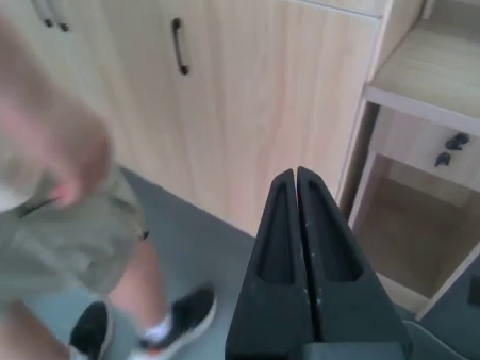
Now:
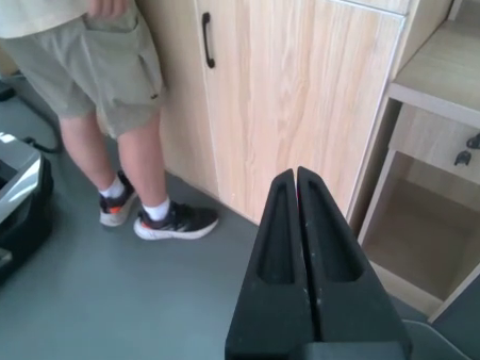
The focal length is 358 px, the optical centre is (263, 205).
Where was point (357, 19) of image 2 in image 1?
[330, 23]
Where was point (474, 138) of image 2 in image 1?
[453, 140]
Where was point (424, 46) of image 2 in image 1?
[399, 46]
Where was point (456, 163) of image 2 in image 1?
[436, 164]
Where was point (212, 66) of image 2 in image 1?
[185, 73]
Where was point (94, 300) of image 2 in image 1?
[74, 319]
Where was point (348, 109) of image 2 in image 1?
[326, 113]
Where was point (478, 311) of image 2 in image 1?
[463, 306]
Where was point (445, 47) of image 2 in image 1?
[420, 47]
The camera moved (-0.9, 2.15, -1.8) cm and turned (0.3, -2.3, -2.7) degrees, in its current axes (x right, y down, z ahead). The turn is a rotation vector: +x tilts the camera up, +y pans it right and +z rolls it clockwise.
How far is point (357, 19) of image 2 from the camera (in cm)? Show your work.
Same point in image 1: (330, 23)
Lens distortion: small
With the camera's turn undone = (330, 23) rotated by (-0.3, 2.3, 2.7) degrees = (353, 27)
Parallax in y = 27 - 19 = 8 px, too small to triangulate
Estimated depth ~ 55.4 cm
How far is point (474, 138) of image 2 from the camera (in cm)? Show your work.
Same point in image 1: (453, 140)
Lens distortion: small
With the camera's turn undone = (453, 140) rotated by (-0.3, 2.3, 2.7) degrees = (475, 150)
Parallax in y = 150 - 138 = 12 px
Pixels from centre = 150 - 205 = -55 px
Depth = (focal length * move down - pixels from centre * move ahead) / parallax = (358 * 2.15 - (-55) * (-1.8)) / 12 = (769.7 - 99) / 12 = 670.7 / 12 = 55.9 cm
